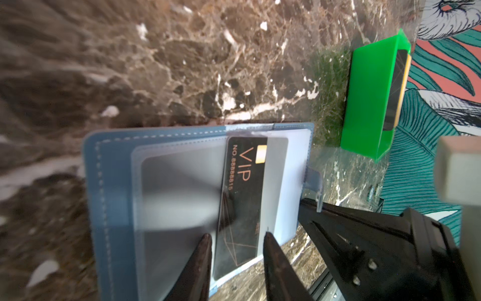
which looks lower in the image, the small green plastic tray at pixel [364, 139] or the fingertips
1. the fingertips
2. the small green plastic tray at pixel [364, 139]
1. the fingertips
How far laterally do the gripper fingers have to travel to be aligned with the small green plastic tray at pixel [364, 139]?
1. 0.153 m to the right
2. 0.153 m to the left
1. 0.153 m to the right
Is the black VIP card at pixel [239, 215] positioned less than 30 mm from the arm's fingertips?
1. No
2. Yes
2. Yes
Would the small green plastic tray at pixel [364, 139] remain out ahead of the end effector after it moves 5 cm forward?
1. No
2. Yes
2. Yes
